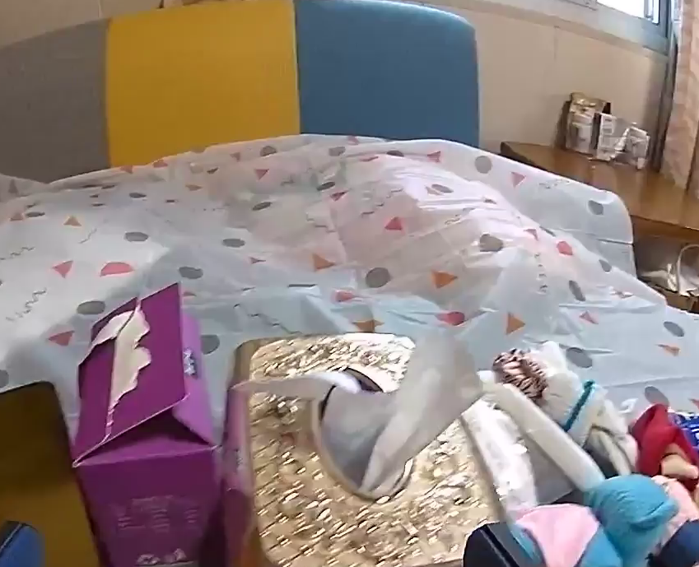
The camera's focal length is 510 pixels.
In this image, the depth of pixel (375, 516) is roughly 181mm.
Relative to the camera, pixel (584, 159) sits at a depth of 1290mm.
Pixel (584, 159) lies at a distance from pixel (181, 31) of about 1062mm.
